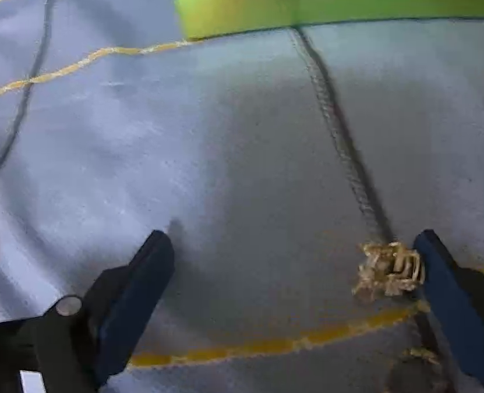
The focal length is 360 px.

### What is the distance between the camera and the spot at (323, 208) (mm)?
about 130 mm

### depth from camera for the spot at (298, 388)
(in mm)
about 102 mm

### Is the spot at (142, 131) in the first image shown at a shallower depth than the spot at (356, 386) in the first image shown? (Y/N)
N

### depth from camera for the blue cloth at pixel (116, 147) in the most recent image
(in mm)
about 152 mm

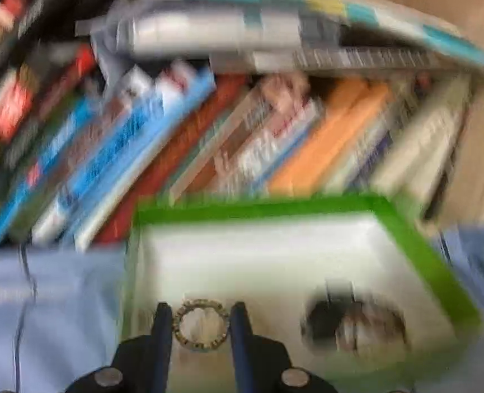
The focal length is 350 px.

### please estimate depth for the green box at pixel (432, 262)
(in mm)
about 285 mm

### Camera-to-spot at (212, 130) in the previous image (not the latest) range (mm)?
about 150 mm

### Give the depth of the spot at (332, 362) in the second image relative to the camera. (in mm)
about 263 mm

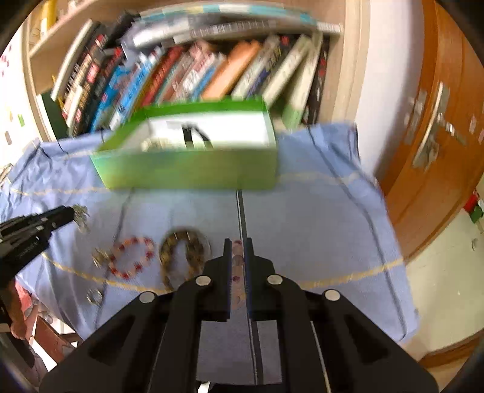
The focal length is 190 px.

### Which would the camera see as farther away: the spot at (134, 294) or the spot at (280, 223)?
the spot at (280, 223)

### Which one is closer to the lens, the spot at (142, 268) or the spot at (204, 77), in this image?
the spot at (142, 268)

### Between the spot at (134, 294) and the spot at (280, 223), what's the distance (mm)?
about 184 mm

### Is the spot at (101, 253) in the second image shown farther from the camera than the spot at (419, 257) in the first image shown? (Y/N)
Y

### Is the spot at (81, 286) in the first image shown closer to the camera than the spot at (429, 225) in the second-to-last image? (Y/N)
Y

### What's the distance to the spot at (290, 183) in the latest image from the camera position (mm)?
about 265 mm

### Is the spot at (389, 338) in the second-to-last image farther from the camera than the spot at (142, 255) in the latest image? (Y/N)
Y

